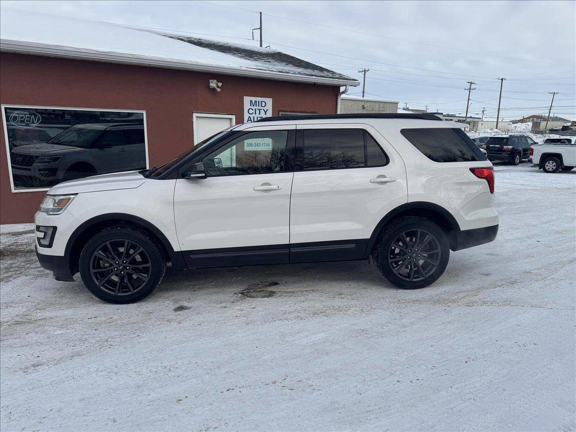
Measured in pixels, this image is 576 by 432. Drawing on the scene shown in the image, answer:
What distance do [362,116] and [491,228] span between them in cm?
198

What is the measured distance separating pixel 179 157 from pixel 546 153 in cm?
1913

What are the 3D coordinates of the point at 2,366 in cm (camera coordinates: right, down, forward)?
(-232, 122, 335)

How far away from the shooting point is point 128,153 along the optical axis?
9.48 m

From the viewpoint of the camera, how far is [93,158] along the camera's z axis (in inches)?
353

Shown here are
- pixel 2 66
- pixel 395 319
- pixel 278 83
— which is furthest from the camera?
pixel 278 83

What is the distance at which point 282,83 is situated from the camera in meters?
11.6

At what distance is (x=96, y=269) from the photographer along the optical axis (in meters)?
4.28

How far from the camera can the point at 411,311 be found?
13.5 ft

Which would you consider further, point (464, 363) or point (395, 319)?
point (395, 319)

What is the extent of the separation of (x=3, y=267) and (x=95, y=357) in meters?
3.35

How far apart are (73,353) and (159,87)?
7.45 meters

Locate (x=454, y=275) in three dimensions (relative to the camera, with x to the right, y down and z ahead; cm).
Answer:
(209, 74, 517)

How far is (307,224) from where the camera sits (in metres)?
4.38

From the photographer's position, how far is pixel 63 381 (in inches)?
122

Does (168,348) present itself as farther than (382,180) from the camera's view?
No

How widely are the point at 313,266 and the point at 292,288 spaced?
871 millimetres

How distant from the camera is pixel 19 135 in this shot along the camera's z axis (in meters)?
8.20

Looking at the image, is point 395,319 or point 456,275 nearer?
point 395,319

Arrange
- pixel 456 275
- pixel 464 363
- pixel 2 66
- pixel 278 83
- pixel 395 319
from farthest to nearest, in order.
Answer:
pixel 278 83 → pixel 2 66 → pixel 456 275 → pixel 395 319 → pixel 464 363

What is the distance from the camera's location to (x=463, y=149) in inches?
185

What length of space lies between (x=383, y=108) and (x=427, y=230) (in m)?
34.9

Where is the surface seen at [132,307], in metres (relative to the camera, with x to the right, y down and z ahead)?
(-1.64, 0.96, 4.36)
